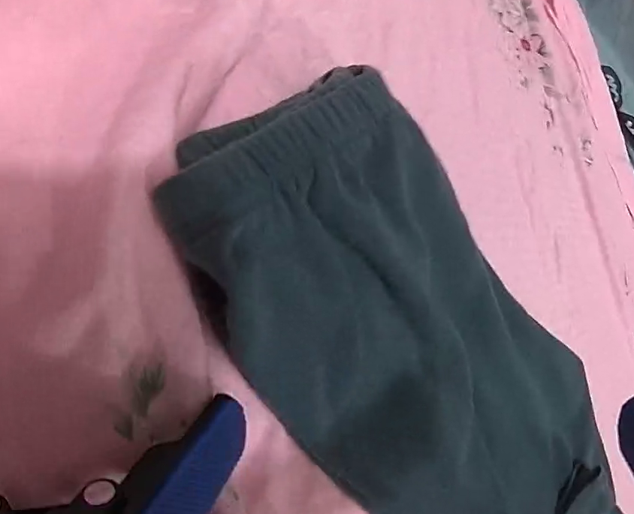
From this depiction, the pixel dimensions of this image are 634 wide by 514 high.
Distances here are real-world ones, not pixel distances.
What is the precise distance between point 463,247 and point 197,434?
5.48 inches

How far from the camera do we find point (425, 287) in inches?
6.71

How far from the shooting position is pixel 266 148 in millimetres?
129

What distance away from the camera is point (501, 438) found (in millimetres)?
204

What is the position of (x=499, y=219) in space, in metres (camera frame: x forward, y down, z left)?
(0.274, -0.024, -0.113)

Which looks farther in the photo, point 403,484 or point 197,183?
point 403,484

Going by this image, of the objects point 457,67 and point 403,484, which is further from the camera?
point 457,67

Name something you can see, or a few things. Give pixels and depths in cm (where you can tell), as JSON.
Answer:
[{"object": "pink blanket", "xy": [53, 37]}, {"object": "green pants", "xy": [399, 330], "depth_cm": 16.1}]

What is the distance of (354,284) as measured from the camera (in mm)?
146

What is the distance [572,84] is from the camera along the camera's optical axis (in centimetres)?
46.3

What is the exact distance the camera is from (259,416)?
0.415 ft

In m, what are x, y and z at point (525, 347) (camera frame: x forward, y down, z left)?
(0.239, 0.052, -0.116)

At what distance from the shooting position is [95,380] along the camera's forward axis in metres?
0.095

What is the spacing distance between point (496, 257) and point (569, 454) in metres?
0.141

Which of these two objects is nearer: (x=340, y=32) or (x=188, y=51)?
(x=188, y=51)

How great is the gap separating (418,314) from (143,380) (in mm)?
103

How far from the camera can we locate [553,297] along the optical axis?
30.9 cm

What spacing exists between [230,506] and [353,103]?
0.129 m
